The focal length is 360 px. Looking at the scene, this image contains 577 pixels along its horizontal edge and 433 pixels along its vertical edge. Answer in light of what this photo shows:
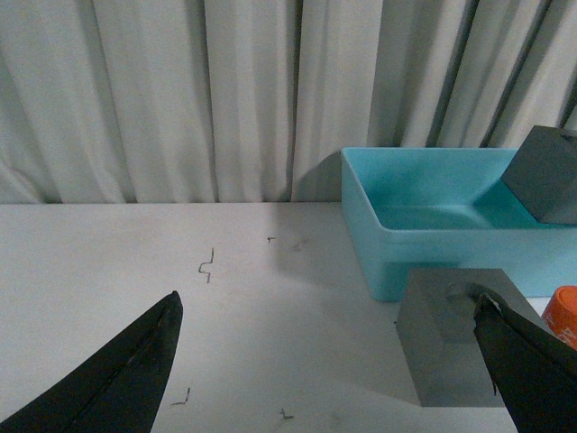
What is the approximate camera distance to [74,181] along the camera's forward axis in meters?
0.57

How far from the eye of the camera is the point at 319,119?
520 mm

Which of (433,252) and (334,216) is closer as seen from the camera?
(433,252)

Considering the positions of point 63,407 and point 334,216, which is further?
point 334,216

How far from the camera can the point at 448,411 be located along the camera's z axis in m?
0.30

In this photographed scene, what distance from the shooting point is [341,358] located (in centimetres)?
35.3

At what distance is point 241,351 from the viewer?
1.178ft

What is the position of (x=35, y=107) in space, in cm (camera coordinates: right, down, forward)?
(-35.5, -16.0, 50.0)

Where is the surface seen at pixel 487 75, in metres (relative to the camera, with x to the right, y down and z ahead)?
(0.283, -0.208, 0.507)

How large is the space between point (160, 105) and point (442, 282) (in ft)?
1.41

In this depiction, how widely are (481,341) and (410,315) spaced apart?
255 millimetres

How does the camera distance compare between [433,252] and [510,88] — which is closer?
[433,252]

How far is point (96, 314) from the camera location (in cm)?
39.9

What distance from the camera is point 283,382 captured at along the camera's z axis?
0.33 metres

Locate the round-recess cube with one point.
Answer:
[451,335]

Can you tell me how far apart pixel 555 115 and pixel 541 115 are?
0.02 metres

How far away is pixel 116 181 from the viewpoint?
59.4cm

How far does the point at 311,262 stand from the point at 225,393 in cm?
20.8
